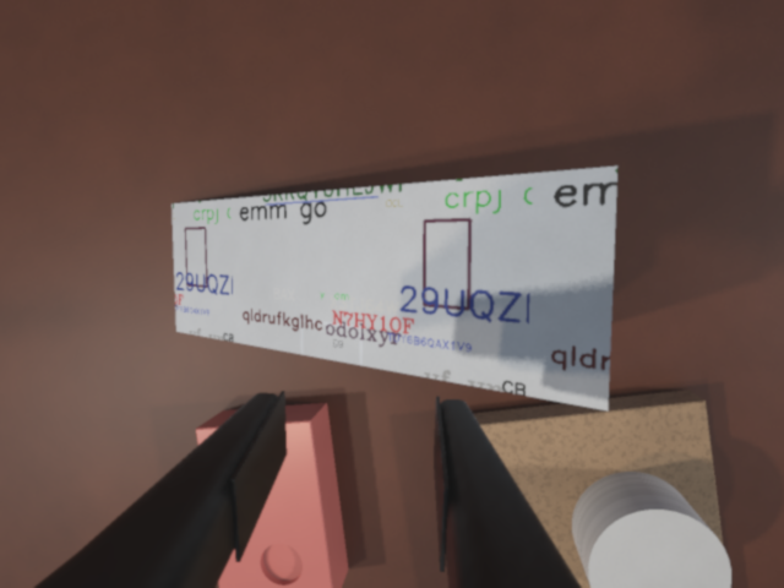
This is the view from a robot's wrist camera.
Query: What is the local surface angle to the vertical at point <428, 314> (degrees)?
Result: 61
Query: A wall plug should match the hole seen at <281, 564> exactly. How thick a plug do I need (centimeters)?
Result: 1.8
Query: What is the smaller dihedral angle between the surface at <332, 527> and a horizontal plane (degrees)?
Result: 90
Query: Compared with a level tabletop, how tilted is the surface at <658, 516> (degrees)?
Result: 2
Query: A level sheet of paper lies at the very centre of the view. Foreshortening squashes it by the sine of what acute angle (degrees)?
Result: 80
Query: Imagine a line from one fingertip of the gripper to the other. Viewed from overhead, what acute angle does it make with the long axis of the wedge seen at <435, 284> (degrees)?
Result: 1
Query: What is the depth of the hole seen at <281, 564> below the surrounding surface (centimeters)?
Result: 0.3
